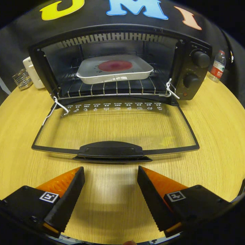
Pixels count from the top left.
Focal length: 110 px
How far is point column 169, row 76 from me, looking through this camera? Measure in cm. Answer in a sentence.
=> The camera is 19.5 cm from point column 169, row 76.
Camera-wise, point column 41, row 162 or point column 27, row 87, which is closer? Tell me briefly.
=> Point column 41, row 162, it seems.
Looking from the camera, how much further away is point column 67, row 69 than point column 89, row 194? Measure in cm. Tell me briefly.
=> Something like 10.2 cm.
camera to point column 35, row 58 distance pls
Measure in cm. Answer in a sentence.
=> Point column 35, row 58 sits about 11.8 cm away.
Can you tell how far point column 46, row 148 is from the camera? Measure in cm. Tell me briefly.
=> About 12.9 cm.
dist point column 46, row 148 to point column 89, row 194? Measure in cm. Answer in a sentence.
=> I get 10.5 cm.
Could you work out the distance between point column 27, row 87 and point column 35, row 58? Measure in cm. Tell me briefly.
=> Estimated: 33.4 cm.
